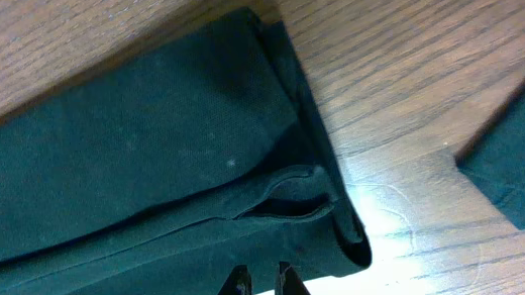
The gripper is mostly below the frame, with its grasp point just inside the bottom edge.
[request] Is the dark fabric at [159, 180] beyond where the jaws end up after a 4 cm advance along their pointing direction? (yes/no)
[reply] yes
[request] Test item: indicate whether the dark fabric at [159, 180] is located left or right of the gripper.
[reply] left
